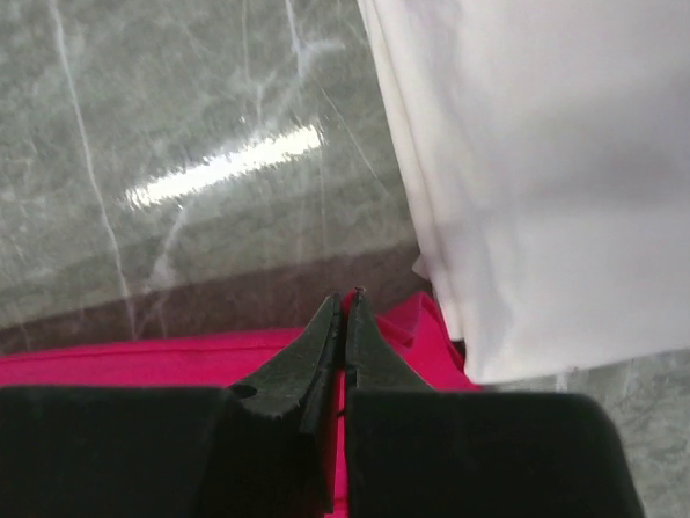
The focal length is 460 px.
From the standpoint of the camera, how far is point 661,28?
153 millimetres

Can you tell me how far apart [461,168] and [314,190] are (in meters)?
0.073

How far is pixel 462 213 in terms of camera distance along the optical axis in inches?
7.25

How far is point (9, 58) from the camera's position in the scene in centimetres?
22.9

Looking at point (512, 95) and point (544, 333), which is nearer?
point (512, 95)

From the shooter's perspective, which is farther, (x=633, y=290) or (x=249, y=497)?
(x=633, y=290)

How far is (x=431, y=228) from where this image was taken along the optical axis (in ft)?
0.631

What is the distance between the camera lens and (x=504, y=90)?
171 mm

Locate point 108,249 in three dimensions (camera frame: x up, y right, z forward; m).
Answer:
(0.005, -0.130, 0.255)

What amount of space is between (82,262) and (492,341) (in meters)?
0.225

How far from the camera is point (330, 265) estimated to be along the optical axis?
0.230 m

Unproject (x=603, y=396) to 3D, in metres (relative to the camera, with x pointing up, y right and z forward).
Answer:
(-0.069, 0.130, 0.223)

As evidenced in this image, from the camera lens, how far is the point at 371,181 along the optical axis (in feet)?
0.696

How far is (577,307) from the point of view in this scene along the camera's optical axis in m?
0.191

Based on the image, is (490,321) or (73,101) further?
(73,101)

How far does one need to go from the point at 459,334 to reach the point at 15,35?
256 millimetres

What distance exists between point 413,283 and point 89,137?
180mm

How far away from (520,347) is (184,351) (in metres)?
0.147

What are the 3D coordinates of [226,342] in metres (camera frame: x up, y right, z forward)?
(-0.035, -0.049, 0.192)

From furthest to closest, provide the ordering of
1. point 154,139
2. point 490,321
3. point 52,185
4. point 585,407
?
point 52,185 → point 154,139 → point 490,321 → point 585,407

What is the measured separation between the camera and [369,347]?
0.326ft

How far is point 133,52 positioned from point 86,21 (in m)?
0.026

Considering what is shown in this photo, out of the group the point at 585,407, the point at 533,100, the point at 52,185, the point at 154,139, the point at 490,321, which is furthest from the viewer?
the point at 52,185
